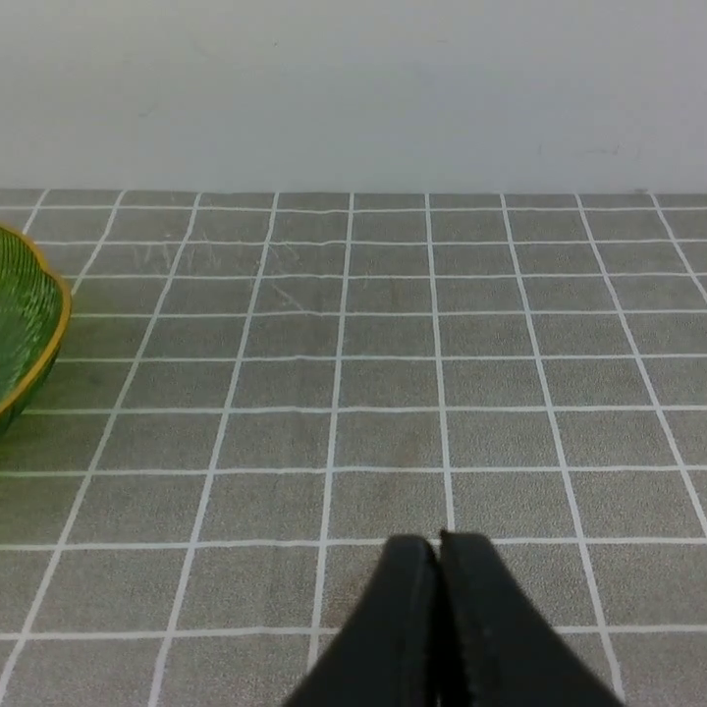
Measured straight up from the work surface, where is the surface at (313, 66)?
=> 8.3 cm
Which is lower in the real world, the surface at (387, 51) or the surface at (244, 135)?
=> the surface at (244, 135)
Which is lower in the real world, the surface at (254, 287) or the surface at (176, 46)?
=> the surface at (254, 287)
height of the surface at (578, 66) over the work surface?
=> 8.5 cm
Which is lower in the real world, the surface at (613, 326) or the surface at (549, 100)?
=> the surface at (613, 326)
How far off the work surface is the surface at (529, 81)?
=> 7.5 cm
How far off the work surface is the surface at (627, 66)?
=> 8.5 cm
